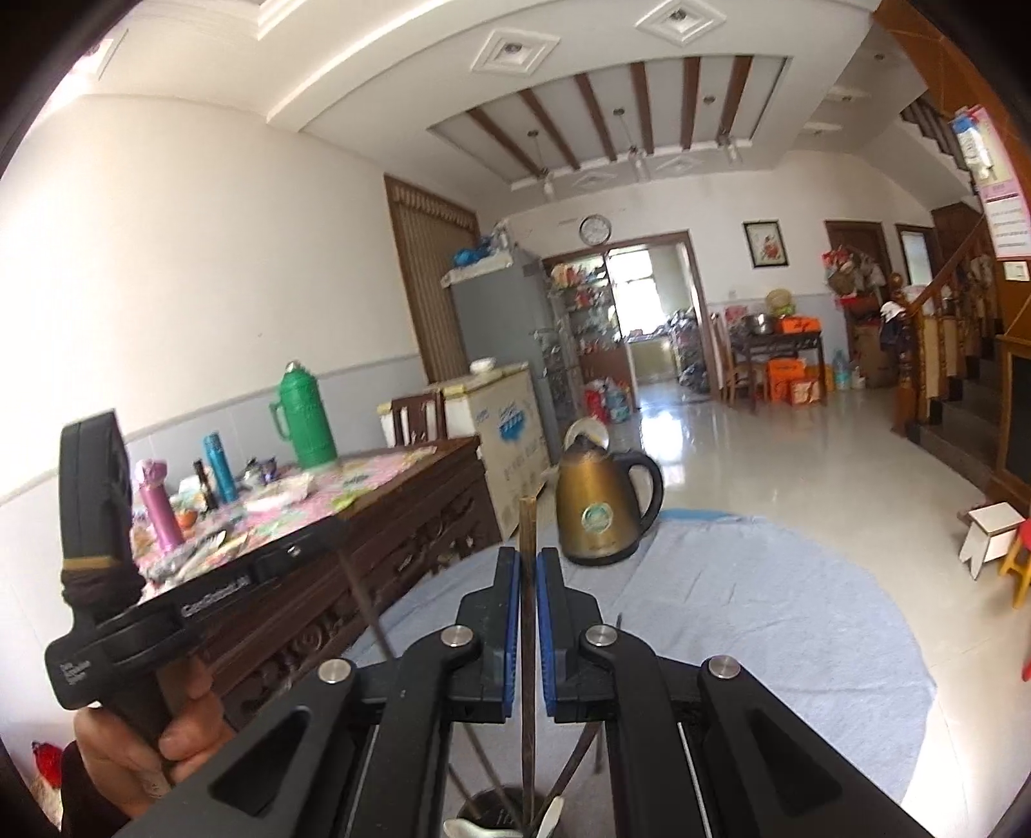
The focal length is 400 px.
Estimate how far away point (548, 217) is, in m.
4.193
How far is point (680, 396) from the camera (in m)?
4.658
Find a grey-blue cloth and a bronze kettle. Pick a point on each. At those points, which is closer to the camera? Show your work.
Grey-blue cloth: pixel (746, 589), depth ≈ 52.4 cm
Bronze kettle: pixel (603, 525), depth ≈ 68.4 cm
Compare the depths: 52.4 < 68.4
Closer to the camera: grey-blue cloth
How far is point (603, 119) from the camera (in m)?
2.306
